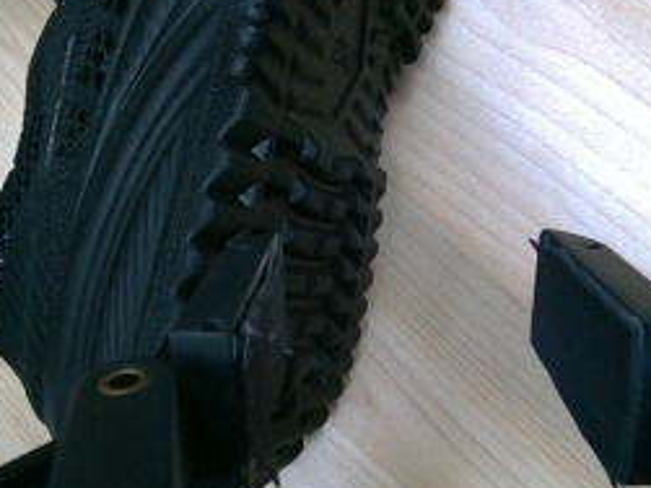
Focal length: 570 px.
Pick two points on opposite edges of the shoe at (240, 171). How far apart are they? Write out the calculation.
Real size ~ 10.2 cm
Endpoints: (23, 114), (376, 208)
Size in pixels = sqrt((376 - 23)**2 + (208 - 114)**2) = 365 px
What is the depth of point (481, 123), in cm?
18.4
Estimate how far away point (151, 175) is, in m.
0.106
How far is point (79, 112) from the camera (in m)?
0.119
